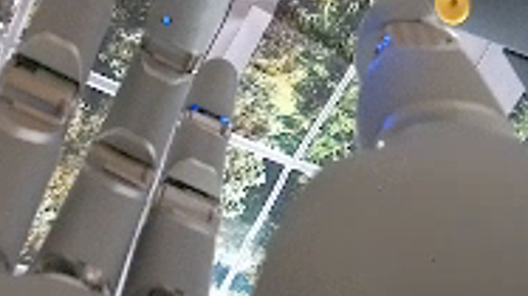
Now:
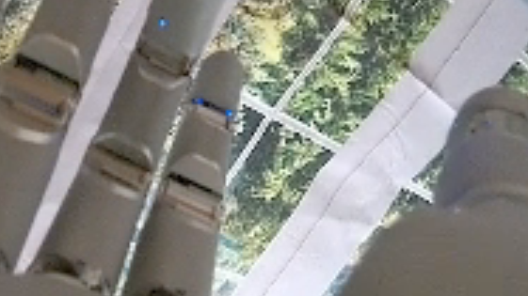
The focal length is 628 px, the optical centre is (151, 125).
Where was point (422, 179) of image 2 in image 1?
hidden
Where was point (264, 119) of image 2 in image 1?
[284, 169]
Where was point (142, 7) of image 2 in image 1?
hidden
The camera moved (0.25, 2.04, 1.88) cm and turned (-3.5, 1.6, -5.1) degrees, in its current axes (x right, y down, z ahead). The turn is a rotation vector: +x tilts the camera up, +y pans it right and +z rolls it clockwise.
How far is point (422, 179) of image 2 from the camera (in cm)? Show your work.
In image 1: hidden, so can't triangulate
Depth by eye ≈ 81.2 cm
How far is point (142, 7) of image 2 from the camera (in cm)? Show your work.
In image 1: hidden, so can't triangulate
Depth by eye ≈ 57.1 cm
